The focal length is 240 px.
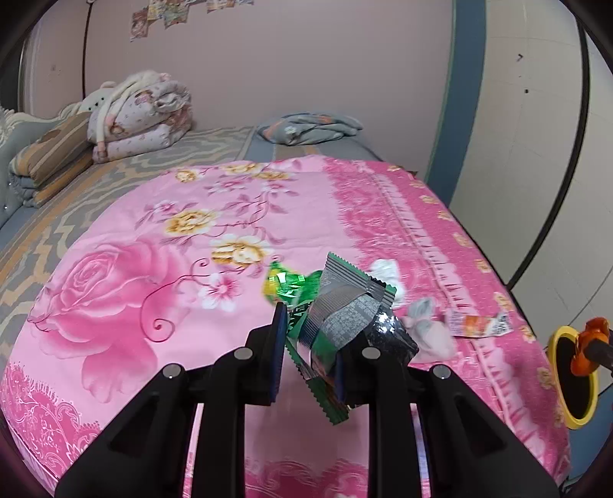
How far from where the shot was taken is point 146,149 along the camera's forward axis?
3.252 feet

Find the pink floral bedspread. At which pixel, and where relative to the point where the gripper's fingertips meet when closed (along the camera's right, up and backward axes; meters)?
(127, 276), offset (-0.277, -0.007, -0.150)

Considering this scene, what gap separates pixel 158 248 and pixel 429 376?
1.331ft

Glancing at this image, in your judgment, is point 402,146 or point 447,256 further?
point 402,146

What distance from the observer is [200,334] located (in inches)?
9.61

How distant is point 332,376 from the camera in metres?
0.092

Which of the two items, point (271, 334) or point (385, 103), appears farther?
point (385, 103)

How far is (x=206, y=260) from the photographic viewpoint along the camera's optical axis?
334 mm

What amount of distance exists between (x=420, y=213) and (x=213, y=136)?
123.8 cm

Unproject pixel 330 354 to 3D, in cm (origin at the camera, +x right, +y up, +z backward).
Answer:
(0.9, -4.5, -9.3)

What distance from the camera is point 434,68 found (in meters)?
1.110

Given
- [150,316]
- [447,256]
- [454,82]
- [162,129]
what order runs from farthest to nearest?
[454,82] > [162,129] > [447,256] > [150,316]

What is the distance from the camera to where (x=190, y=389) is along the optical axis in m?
0.062

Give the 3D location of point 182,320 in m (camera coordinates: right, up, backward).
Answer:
(-0.157, -0.089, -0.256)

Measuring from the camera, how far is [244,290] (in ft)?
0.985

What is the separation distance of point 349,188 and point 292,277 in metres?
0.349

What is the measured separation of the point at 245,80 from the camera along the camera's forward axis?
1230mm

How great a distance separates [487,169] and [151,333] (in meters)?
1.519
